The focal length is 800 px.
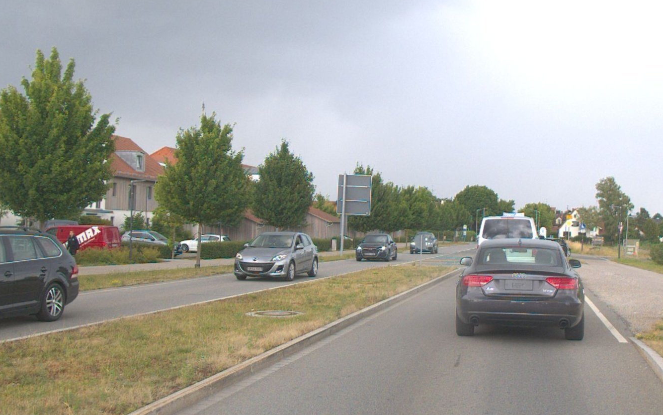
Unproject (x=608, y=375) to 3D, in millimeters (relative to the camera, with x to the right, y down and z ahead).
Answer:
(2989, 1732, 8560)

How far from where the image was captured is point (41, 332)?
1171cm

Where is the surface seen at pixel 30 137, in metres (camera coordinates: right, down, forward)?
(-9.15, -2.02, 24.64)

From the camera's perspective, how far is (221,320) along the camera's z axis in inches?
504

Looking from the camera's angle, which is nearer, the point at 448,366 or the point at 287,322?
the point at 448,366

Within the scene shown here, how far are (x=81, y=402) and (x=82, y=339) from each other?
11.8 ft

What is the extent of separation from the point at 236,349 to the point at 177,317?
3.88 m

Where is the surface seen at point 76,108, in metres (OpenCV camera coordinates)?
(-8.16, -3.02, 25.95)

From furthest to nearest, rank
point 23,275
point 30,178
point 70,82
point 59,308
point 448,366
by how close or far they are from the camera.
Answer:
1. point 70,82
2. point 30,178
3. point 59,308
4. point 23,275
5. point 448,366

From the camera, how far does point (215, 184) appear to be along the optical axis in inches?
1430

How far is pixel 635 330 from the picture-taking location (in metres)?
12.9

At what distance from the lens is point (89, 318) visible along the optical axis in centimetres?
1352

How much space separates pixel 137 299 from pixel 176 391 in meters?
10.8

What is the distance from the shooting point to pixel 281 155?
4972 cm

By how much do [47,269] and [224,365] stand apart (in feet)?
19.0

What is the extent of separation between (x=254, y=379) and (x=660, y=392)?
401 cm

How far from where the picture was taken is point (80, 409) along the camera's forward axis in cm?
646

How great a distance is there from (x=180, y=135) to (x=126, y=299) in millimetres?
20568

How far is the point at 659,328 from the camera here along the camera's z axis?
12.9 meters

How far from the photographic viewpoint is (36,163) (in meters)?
24.7

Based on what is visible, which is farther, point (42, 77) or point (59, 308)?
point (42, 77)

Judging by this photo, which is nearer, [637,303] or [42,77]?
[637,303]

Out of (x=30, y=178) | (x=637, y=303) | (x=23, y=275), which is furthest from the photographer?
(x=30, y=178)
